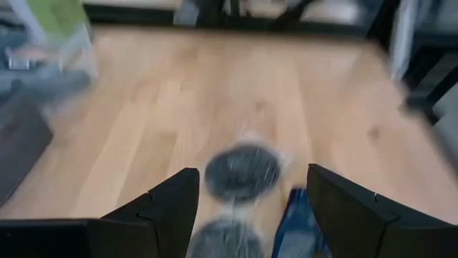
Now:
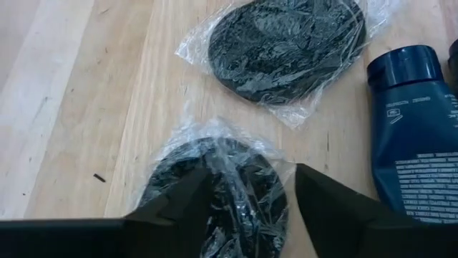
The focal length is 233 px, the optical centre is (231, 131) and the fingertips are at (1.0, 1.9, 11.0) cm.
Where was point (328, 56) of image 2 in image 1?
[261, 183]
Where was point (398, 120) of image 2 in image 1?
[290, 218]
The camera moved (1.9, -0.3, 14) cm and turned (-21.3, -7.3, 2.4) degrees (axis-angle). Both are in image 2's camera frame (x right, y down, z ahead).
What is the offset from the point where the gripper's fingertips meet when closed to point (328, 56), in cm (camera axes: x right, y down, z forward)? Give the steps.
Same point in image 1: (261, 183)
Lens distortion: small
With the camera's turn undone = (261, 183) rotated by (21.3, 7.3, -2.4) degrees = (292, 93)
Parallax in y = 93 - 56 = 37 px
Pixels from centre = 93 - 131 = -38 px
Depth = (focal length * move down - pixels from centre * move ahead) / parallax = (233 * (-0.3) - (-38) * 14) / 37 = (-69.9 - (-532)) / 37 = 462.1 / 37 = 12.5 cm
Right of the camera = (x - centre x) * depth / focal length = (328 - 231) * 12.5 / 233 = 5.2 cm
Down from the camera = (y - centre y) * depth / focal length = (56 - 131) * 12.5 / 233 = -4.0 cm
Offset = (right, down, depth) - fingertips = (5.2, -4.0, 12.5) - (1.0, 1.9, 11.0) = (4.2, -5.9, 1.5) cm
Is that point where the fingertips would close? no
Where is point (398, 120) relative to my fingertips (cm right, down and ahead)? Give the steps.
Same point in image 1: (290, 218)
Lens distortion: small
With the camera's turn undone = (290, 218) rotated by (21.3, 7.3, -2.4) degrees = (320, 126)
Parallax in x = 320 - 398 = -78 px
Pixels from centre = 320 - 231 = 89 px
Depth = (focal length * move right - pixels from centre * move ahead) / parallax = (233 * 1.9 - 89 * 14) / (-78) = (442.7 - 1246) / (-78) = -803.3 / (-78) = 10.3 cm
Right of the camera = (x - centre x) * depth / focal length = (398 - 231) * 10.3 / 233 = 7.4 cm
Down from the camera = (y - centre y) * depth / focal length = (120 - 131) * 10.3 / 233 = -0.5 cm
Offset = (right, down, depth) - fingertips = (7.4, -0.5, 10.3) - (1.0, 1.9, 11.0) = (6.4, -2.4, -0.7) cm
Is that point where the fingertips would close? no
